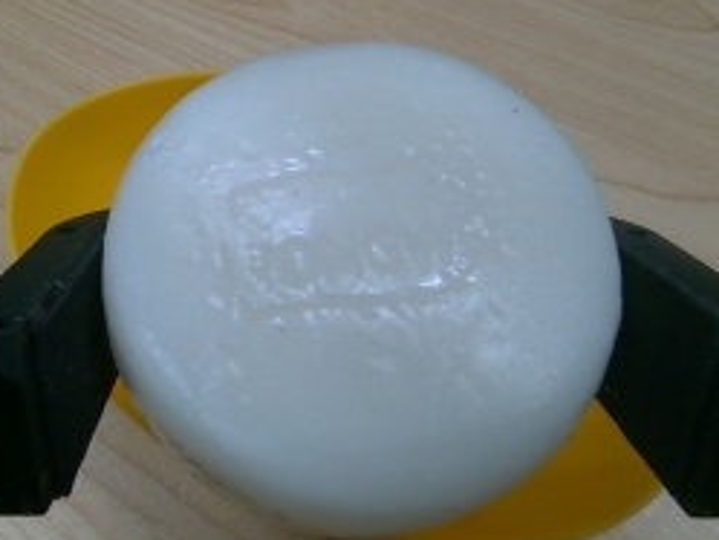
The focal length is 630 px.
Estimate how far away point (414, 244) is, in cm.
7.1
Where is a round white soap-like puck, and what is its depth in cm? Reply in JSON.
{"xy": [362, 261], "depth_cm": 7.1}
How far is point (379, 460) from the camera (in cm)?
6.4
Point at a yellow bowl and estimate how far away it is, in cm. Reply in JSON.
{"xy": [590, 486], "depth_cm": 8.4}
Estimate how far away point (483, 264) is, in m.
0.071
